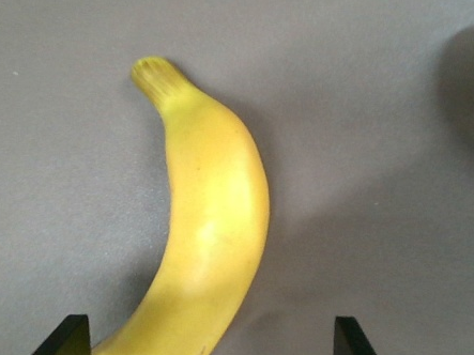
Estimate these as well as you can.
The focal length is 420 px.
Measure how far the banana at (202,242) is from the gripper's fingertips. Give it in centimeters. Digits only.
4.3

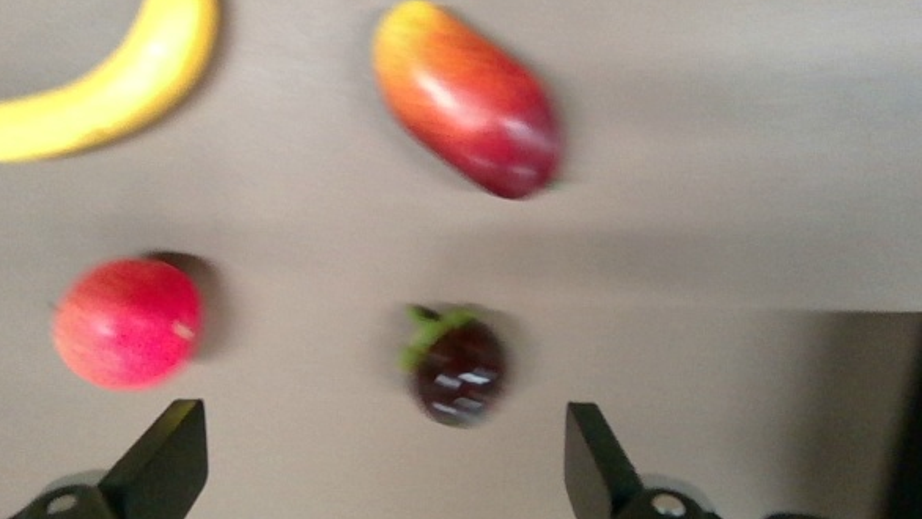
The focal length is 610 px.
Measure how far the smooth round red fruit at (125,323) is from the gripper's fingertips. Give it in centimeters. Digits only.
22.5

